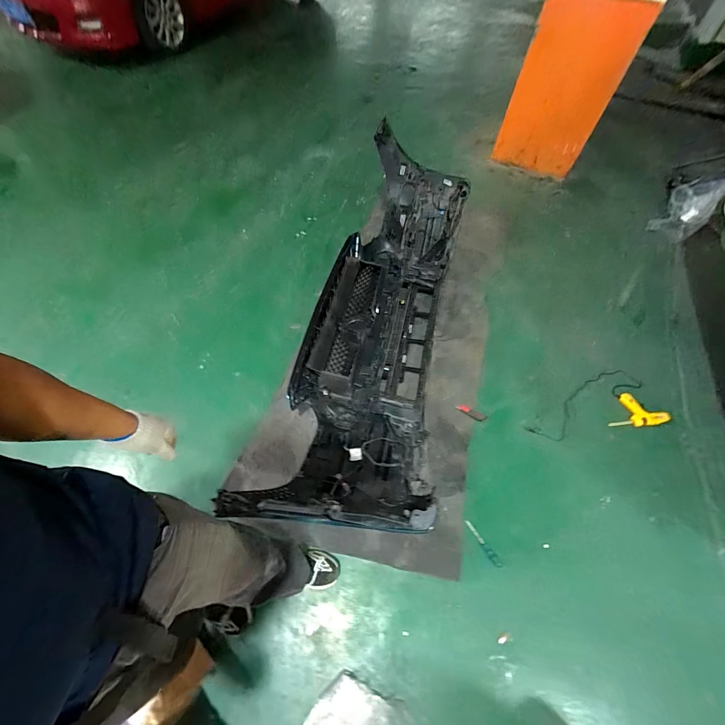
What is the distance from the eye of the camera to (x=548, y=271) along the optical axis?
190.7cm

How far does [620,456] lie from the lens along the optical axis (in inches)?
55.07

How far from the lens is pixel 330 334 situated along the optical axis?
1621mm

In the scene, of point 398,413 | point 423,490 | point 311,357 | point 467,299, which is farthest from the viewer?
point 467,299

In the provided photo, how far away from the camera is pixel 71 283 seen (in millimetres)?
1950

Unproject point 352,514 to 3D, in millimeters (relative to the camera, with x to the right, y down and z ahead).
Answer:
(-28, 414, 890)

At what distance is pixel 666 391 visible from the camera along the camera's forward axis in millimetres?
1570

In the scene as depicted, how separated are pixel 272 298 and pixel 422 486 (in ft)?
4.691

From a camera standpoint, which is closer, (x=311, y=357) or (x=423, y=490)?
(x=423, y=490)

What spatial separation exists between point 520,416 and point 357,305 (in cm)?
95.4

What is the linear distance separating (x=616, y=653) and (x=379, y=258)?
6.145 feet

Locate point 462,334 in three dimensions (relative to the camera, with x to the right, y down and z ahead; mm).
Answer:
(514, -145, 1687)

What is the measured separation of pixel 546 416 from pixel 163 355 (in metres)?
1.859

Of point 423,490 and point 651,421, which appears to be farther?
point 651,421

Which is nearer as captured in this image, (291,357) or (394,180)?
(291,357)

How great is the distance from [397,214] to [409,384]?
3.486 feet

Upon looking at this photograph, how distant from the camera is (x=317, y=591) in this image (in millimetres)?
1138

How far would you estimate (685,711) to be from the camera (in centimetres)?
97.8

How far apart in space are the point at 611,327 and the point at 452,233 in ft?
3.273

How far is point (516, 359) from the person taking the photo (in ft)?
5.517

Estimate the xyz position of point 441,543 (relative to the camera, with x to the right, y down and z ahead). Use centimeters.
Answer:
(29.1, 66.6, 120.8)

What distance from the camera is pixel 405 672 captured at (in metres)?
1.035

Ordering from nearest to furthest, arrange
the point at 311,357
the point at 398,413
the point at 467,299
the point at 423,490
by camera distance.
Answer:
the point at 423,490 → the point at 398,413 → the point at 311,357 → the point at 467,299
